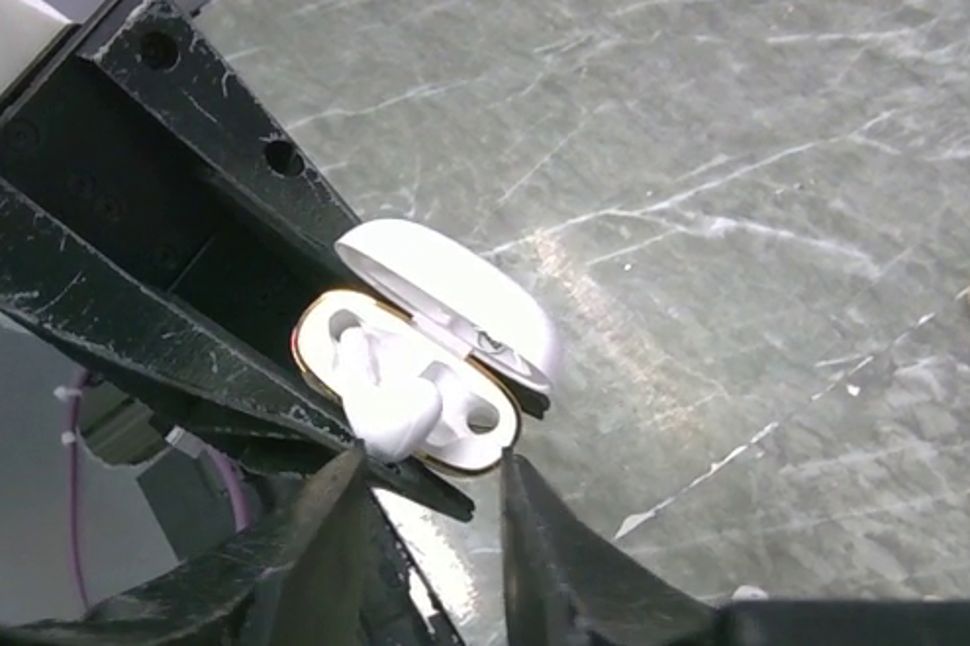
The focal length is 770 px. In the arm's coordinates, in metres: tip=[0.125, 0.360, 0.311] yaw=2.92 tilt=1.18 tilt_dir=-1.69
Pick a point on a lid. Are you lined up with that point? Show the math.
Lid: at (424, 271)
Spot straight below the gripper: (448, 482)
Offset right in the image ≈ 0.002 m
Offset up in the image ≈ 0.038 m
Image right, in the arm's axes = (cos(yaw), sin(yaw)) = (cos(2.92), sin(2.92)) = (-0.976, 0.220)
Image up, in the arm's axes = (-sin(yaw), cos(yaw)) = (-0.220, -0.976)
Move = offset right × image right + offset up × image up = 0.002 × (-0.976, 0.220) + 0.038 × (-0.220, -0.976) = (-0.010, -0.037) m
Target = tip + move = (0.125, 0.360) + (-0.010, -0.037) = (0.115, 0.323) m
Distance to move = √((-0.010)² + (-0.037)²) = 0.038 m
Lined up (within 0.02 m)? 0.038 ≥ 0.02, so no
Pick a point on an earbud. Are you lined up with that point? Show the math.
Earbud: at (392, 414)
Spot straight below the gripper: (448, 482)
Offset right in the image ≈ -0.006 m
Offset up in the image ≈ 0.010 m
Image right, in the arm's axes = (cos(yaw), sin(yaw)) = (cos(2.92), sin(2.92)) = (-0.976, 0.220)
Image up, in the arm's axes = (-sin(yaw), cos(yaw)) = (-0.220, -0.976)
Move = offset right × image right + offset up × image up = -0.006 × (-0.976, 0.220) + 0.010 × (-0.220, -0.976) = (0.004, -0.011) m
Target = tip + move = (0.125, 0.360) + (0.004, -0.011) = (0.129, 0.349) m
Distance to move = √(0.004² + (-0.011)²) = 0.012 m
Lined up (within 0.02 m)? 0.012 < 0.02, so yes
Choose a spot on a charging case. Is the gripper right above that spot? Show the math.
Charging case: at (449, 320)
Spot straight below the gripper: (448, 482)
Offset right in the image ≈ 0.003 m
Offset up in the image ≈ 0.031 m
Image right, in the arm's axes = (cos(yaw), sin(yaw)) = (cos(2.92), sin(2.92)) = (-0.976, 0.220)
Image up, in the arm's axes = (-sin(yaw), cos(yaw)) = (-0.220, -0.976)
Move = offset right × image right + offset up × image up = 0.003 × (-0.976, 0.220) + 0.031 × (-0.220, -0.976) = (-0.010, -0.030) m
Target = tip + move = (0.125, 0.360) + (-0.010, -0.030) = (0.115, 0.330) m
Distance to move = √((-0.010)² + (-0.030)²) = 0.032 m
Lined up (within 0.02 m)? 0.032 ≥ 0.02, so no
